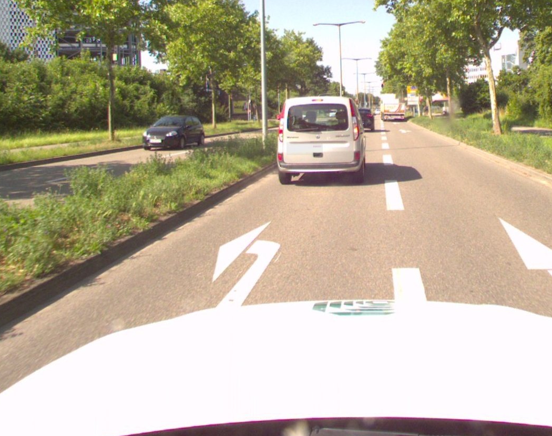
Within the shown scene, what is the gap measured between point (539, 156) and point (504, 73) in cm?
7136

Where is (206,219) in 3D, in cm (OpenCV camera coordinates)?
(-92, -1, 748)

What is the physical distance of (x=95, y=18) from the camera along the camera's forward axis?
20969 millimetres

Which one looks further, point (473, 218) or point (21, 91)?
point (21, 91)

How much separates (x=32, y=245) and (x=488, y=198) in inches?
250

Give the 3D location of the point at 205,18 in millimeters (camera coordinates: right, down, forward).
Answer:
(-5160, -14383, 36465)

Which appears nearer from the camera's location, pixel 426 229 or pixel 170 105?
pixel 426 229

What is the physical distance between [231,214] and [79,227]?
2.28 meters

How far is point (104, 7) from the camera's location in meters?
20.6

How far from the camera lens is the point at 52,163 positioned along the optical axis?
17906 mm

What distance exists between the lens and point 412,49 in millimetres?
35212

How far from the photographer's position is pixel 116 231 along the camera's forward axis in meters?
6.09

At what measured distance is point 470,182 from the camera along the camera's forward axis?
379 inches

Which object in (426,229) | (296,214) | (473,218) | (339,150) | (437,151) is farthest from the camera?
(437,151)

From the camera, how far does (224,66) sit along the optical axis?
40466mm

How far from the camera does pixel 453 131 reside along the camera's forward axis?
2207 cm

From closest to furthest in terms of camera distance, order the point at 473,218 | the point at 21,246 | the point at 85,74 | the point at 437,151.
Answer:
the point at 21,246 → the point at 473,218 → the point at 437,151 → the point at 85,74

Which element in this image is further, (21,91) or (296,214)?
(21,91)

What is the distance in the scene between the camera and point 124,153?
21540mm

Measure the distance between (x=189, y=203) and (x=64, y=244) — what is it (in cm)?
269

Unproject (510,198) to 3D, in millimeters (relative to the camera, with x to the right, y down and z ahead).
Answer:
(3803, -273, 7936)

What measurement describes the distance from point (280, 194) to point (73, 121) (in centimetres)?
3534

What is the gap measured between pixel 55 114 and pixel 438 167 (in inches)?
1348
